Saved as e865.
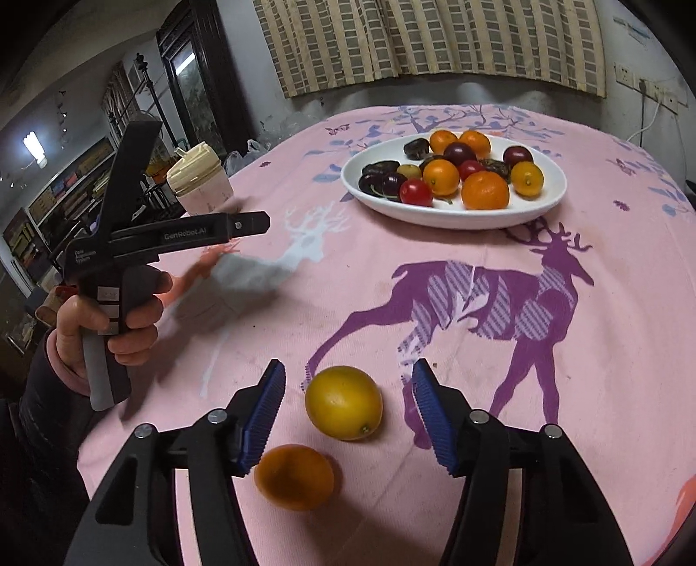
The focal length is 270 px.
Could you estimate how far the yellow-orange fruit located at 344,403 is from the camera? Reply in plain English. It's about 4 inches away.
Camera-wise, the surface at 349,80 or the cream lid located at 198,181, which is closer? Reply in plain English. the cream lid located at 198,181
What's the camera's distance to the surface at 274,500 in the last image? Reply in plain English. Looks like 4 inches.
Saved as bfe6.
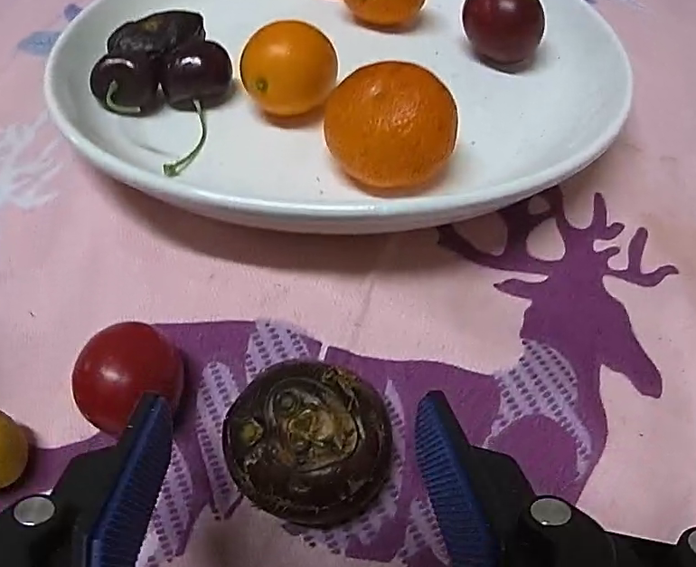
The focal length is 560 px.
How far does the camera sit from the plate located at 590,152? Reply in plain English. It's 6 inches away.
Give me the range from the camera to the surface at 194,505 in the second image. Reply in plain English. That's 5 inches.
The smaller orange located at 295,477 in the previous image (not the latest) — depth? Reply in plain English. It's 4 inches away.
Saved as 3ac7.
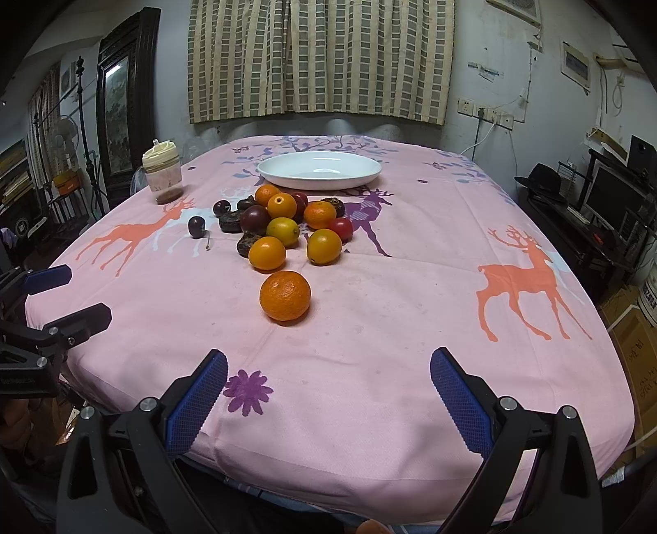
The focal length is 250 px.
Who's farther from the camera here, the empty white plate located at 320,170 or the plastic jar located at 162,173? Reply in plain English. The empty white plate is the farther one.
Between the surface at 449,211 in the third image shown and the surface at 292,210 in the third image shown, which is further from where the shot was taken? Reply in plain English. I think the surface at 449,211 in the third image shown.
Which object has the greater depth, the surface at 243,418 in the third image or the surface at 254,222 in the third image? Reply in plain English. It's the surface at 254,222 in the third image.
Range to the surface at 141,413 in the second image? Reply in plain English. It's roughly 4 inches from the lens.
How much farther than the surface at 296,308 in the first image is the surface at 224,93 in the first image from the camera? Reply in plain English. It's 35 inches farther away.
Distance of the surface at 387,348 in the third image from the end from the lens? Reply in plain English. Its depth is about 6 inches.
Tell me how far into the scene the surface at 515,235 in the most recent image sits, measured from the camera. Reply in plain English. That's 13 inches.
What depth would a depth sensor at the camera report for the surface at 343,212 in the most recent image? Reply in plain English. Depth: 14 inches.
